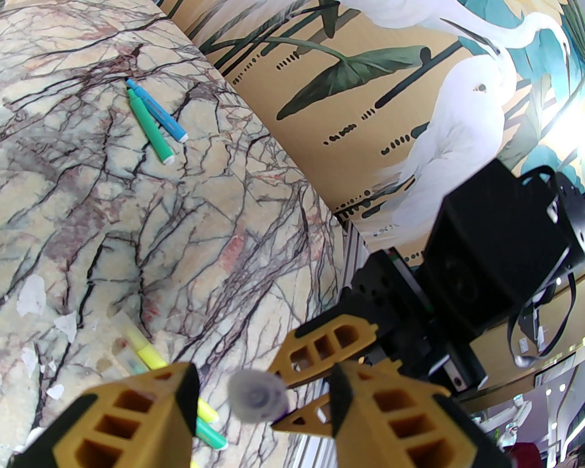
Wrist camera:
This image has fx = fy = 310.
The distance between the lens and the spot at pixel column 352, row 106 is 22.5 inches.
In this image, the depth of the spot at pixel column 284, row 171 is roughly 22.2 inches.
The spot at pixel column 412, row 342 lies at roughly 4.9 inches from the camera.
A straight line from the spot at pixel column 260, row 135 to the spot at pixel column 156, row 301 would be 15.1 inches long.
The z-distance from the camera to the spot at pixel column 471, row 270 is 2.8 inches.
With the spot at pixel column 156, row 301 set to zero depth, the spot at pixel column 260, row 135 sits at 11.4 inches.
